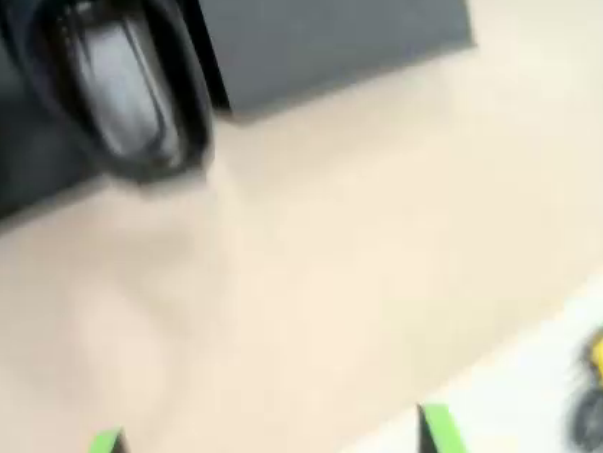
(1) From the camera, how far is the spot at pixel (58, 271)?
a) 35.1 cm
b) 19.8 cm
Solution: a) 35.1 cm
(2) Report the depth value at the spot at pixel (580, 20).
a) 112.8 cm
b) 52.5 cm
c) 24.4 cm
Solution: b) 52.5 cm
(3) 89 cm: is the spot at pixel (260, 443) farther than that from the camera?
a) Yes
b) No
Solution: b) No
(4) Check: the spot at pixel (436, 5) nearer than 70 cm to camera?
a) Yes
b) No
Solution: a) Yes
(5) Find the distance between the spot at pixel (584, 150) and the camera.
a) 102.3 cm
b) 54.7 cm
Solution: b) 54.7 cm
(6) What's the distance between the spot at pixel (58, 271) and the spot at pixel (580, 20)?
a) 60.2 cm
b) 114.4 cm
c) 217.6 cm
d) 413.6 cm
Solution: a) 60.2 cm
